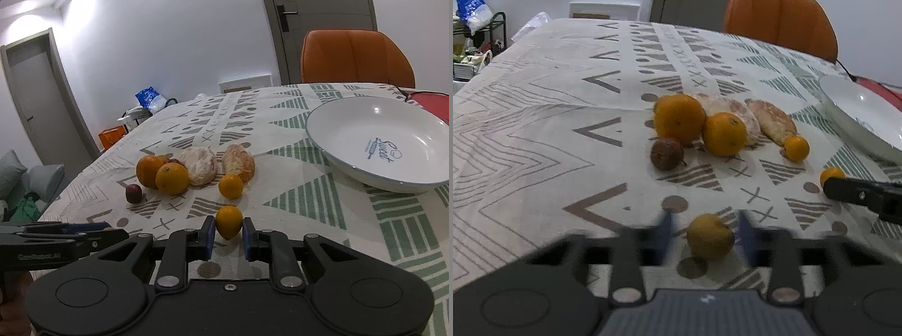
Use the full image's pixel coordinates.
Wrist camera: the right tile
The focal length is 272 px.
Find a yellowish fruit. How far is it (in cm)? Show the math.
Location: (709, 236)
Edges: (688, 245), (731, 229)
Span in the image = √((731 - 688)² + (245 - 229)²) = 46 px
Physical span ≈ 2.6 cm
Depth = focal length × physical span / span in the image = 272 × 2.6 / 46 = 15.4 cm
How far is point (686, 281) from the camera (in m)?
0.142
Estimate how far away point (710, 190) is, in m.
0.202
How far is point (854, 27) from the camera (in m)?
1.126
